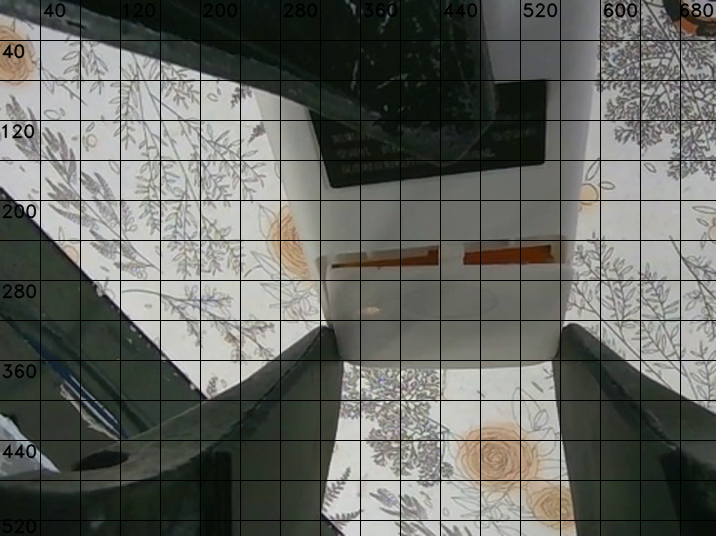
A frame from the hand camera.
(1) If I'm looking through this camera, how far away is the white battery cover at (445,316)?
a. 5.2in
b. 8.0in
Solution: a.
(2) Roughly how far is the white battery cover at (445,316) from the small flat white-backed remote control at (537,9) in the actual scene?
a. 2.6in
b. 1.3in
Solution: a.
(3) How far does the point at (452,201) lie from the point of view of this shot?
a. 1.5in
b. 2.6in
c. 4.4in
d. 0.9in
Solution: c.
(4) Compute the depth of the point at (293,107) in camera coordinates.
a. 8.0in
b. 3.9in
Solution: b.
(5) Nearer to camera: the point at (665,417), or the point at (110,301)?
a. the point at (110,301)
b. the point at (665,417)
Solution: b.
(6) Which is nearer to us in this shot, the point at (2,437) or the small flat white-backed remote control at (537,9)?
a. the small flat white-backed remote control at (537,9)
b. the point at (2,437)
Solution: a.
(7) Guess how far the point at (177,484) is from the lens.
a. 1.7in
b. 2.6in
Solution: b.
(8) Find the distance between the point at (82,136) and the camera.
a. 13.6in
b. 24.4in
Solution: a.
